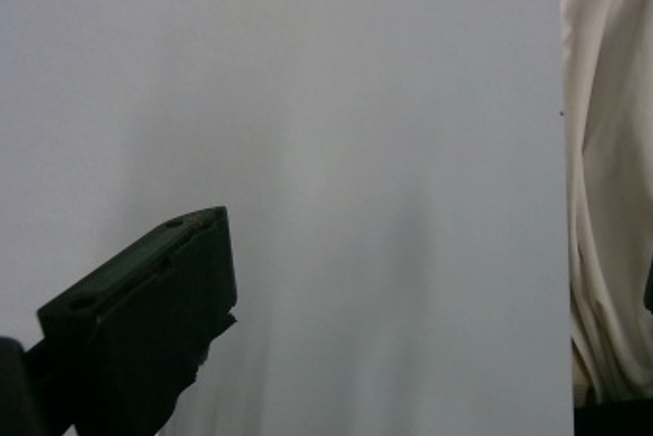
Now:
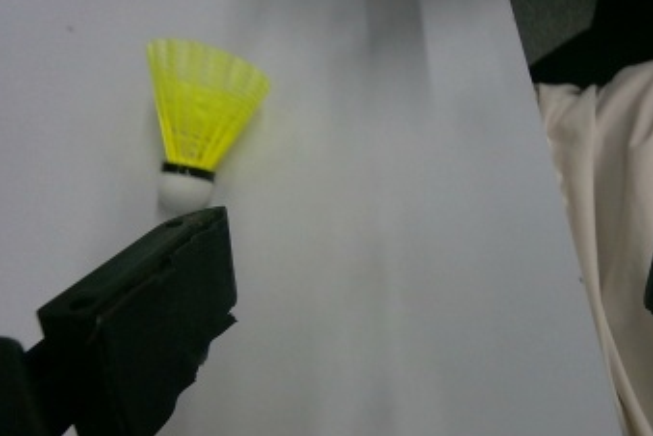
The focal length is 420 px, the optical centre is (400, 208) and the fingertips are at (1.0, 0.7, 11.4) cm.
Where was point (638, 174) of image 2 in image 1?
[652, 17]
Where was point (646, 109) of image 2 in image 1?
out of view
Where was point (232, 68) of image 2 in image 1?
out of view
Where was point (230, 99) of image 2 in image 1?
out of view
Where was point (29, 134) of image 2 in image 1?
out of view
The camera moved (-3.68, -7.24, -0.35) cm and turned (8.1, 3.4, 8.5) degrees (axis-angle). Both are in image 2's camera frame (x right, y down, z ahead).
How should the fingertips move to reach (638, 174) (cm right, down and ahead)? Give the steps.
Same point in image 1: (652, 17)
Lens distortion: small
With the camera's turn undone = (652, 17) rotated by (-8.1, -3.4, -8.5) degrees = (583, 59)
Disparity in y = 59 - 174 = -115 px
Pixels from centre = 59 - 208 = -149 px
Depth = (focal length · move down - pixels from centre · move ahead) / disparity = (420 · (-7.24) - (-149) · (-0.35)) / (-115) = (-3040.8 - 52.15) / (-115) = -3092.95 / (-115) = 26.9 cm
Right of the camera ≈ 15.4 cm
Down from the camera ≈ -2.2 cm
From the fingertips = (right, down, depth) - fingertips = (15.4, -2.2, 26.9) - (1.0, 0.7, 11.4) = (14.4, -2.9, 15.5) cm
Between the fingers? no
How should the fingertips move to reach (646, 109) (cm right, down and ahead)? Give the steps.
Same point in image 1: out of view, so can't triangulate
Depth by eye ≈ 29.2 cm
Right of the camera ≈ 17.2 cm
Down from the camera ≈ -7.0 cm
From the fingertips = (right, down, depth) - fingertips = (17.2, -7.0, 29.2) - (1.0, 0.7, 11.4) = (16.2, -7.7, 17.8) cm
Between the fingers? no
